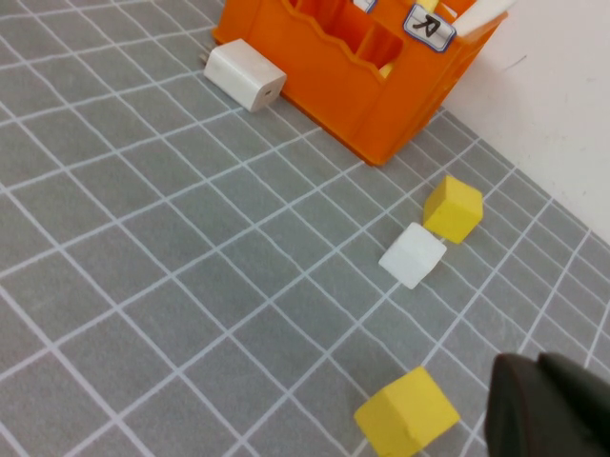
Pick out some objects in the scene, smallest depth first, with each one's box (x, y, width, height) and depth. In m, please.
- yellow cube: [355, 367, 104, 90]; 0.299 m
- white cube: [379, 223, 68, 66]; 0.406 m
- yellow cube: [423, 176, 60, 68]; 0.456 m
- orange plastic bin: [214, 0, 293, 165]; 0.461 m
- white cube: [204, 39, 83, 72]; 0.464 m

